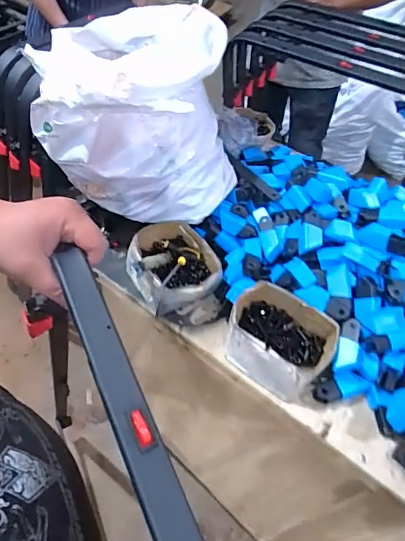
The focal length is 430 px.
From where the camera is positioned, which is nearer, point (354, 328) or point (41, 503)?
point (41, 503)

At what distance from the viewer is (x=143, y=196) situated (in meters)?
0.81

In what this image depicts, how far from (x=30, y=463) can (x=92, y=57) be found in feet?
1.96

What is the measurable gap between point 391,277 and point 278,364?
0.25 metres

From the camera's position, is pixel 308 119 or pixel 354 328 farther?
pixel 308 119

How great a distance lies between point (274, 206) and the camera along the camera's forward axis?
87.6 cm

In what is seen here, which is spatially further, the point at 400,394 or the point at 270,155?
the point at 270,155

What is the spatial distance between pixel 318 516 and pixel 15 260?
85.6 cm

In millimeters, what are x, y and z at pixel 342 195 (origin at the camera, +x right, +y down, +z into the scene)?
(263, -151, 876)

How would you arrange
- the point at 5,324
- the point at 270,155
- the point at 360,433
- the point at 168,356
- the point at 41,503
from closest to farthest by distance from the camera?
the point at 41,503, the point at 360,433, the point at 168,356, the point at 270,155, the point at 5,324

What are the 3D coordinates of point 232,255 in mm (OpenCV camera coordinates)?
(52, -34, 861)

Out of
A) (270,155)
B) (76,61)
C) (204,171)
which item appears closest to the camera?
(76,61)

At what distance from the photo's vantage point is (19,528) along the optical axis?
10.94 inches

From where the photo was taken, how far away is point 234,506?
3.896ft

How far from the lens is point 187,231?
843 millimetres

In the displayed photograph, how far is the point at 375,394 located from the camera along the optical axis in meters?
0.76

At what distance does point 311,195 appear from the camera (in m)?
0.85

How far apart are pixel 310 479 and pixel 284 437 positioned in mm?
110

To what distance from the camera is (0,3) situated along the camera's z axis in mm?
2007

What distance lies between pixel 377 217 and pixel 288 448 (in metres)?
0.45

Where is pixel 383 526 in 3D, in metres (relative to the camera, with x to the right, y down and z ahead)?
(0.288, 0.413, 0.842)

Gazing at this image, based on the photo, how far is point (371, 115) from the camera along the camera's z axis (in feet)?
6.88

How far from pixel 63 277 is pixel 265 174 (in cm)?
65.7
